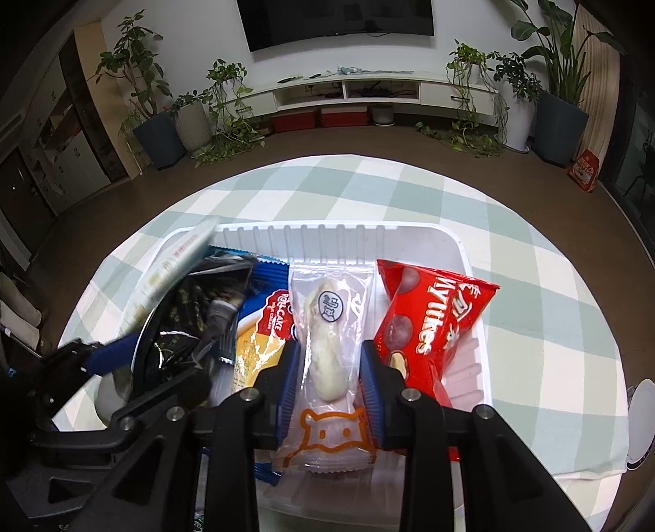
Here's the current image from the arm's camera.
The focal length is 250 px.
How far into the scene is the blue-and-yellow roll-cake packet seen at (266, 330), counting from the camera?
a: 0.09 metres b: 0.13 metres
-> b
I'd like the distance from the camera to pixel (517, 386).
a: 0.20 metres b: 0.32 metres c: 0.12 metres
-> c
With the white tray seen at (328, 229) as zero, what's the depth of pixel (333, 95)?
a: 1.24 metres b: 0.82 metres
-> a
